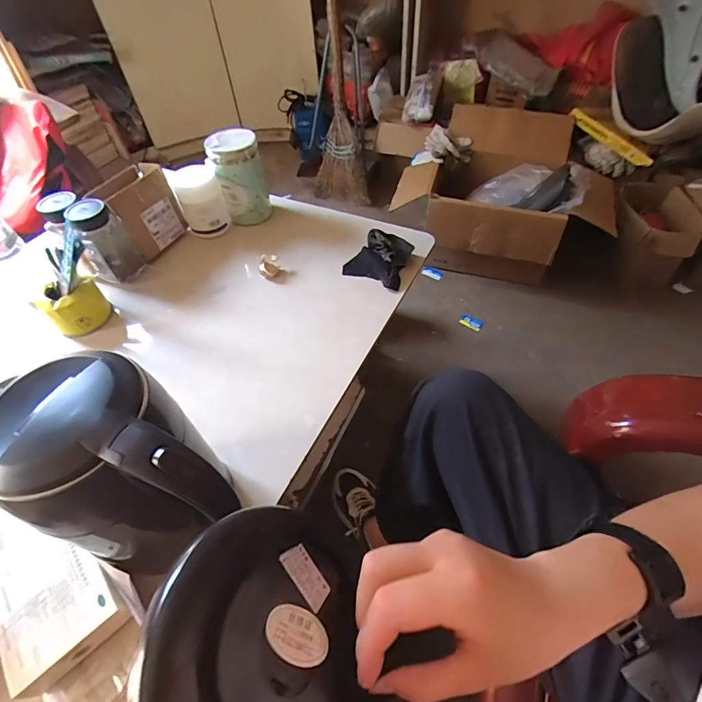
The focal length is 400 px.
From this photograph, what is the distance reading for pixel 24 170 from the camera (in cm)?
113.3

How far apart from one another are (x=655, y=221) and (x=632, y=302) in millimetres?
351

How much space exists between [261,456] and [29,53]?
1965 mm

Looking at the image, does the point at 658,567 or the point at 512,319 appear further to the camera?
the point at 512,319

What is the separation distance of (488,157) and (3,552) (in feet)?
5.277

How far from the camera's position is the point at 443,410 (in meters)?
0.534

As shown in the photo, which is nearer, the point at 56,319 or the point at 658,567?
the point at 658,567

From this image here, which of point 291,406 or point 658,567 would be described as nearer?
point 658,567

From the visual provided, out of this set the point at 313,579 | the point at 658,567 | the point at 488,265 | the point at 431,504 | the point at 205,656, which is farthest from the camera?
the point at 488,265

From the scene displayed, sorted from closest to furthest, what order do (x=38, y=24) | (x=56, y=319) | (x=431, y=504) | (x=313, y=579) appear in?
(x=313, y=579) < (x=431, y=504) < (x=56, y=319) < (x=38, y=24)

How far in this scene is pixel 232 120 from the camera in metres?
2.218

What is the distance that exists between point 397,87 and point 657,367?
5.056 ft

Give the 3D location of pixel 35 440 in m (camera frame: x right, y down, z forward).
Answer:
(-0.229, 0.065, 0.290)

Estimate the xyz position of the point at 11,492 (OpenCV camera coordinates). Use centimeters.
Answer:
(-23.5, 9.8, 27.6)

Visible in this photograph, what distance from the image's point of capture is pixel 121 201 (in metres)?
0.729

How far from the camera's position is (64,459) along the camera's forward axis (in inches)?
11.12

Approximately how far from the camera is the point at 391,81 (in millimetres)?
1813

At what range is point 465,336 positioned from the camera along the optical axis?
1263 mm

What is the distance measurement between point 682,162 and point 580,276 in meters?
0.563

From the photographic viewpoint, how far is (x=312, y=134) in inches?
71.99

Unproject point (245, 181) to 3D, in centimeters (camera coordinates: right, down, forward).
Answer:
(-21.4, -34.5, 81.4)

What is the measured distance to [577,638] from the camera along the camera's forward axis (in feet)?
0.767

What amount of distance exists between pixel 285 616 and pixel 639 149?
169.5 centimetres
